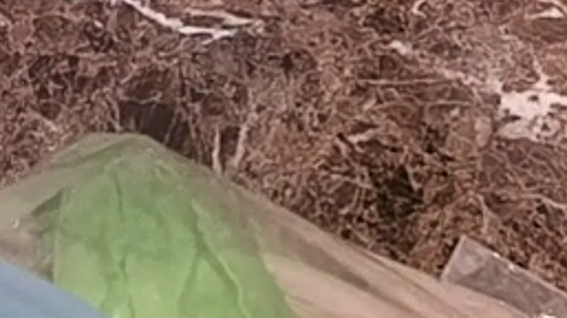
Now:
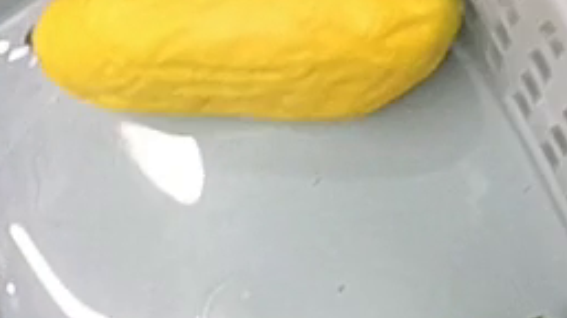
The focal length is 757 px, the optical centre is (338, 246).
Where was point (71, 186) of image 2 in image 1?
out of view
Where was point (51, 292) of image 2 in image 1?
out of view
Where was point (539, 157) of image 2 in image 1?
out of view
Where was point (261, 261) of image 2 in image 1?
out of view
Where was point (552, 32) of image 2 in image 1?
out of view
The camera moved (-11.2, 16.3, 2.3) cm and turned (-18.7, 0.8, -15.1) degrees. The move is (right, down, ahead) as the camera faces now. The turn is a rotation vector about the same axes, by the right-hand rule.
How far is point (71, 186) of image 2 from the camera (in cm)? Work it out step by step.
In image 1: out of view, so can't triangulate
Depth ≈ 23.1 cm
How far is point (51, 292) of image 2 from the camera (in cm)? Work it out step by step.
In image 1: out of view, so can't triangulate
Depth ≈ 22.8 cm
